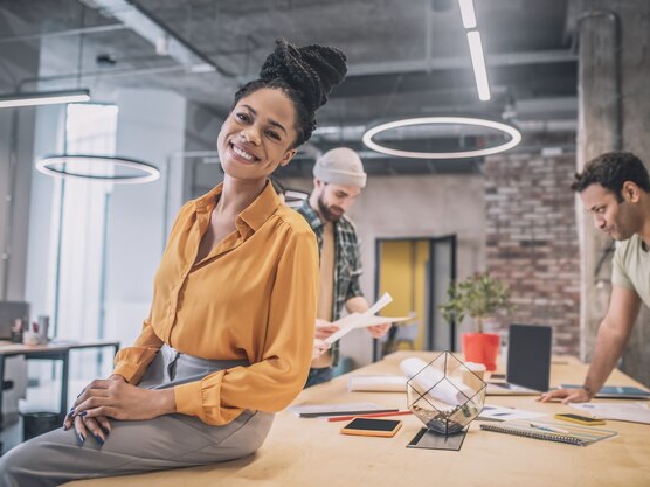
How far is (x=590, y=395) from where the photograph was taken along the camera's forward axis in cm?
231

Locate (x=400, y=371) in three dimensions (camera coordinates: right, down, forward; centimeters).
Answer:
(37, 62, 303)

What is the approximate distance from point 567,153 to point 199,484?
8.81 m

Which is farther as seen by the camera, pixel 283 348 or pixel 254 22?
pixel 254 22

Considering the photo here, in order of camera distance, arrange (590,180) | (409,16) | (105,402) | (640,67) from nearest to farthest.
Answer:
(105,402)
(590,180)
(640,67)
(409,16)

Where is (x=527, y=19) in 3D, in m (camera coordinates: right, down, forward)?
(2.06, -2.28, 6.35)

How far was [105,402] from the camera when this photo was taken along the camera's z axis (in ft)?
3.86

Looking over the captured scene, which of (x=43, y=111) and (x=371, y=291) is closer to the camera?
(x=43, y=111)

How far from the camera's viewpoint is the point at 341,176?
118 inches

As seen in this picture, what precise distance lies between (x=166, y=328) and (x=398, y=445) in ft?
2.00

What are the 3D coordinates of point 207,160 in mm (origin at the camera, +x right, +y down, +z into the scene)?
(-1788, -1263, 9474)

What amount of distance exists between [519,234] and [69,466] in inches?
340

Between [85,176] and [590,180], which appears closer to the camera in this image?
[590,180]

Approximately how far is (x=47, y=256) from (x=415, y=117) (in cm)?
676

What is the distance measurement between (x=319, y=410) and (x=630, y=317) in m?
1.51

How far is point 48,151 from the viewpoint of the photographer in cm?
887

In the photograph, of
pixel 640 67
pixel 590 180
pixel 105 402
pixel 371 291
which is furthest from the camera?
pixel 371 291

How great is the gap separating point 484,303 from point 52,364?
7.97m

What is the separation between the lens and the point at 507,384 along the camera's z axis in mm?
2569

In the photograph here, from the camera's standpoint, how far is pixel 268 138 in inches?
53.8

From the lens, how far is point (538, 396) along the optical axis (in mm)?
2362

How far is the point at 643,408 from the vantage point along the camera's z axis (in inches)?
83.3

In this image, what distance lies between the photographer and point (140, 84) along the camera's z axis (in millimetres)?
8548
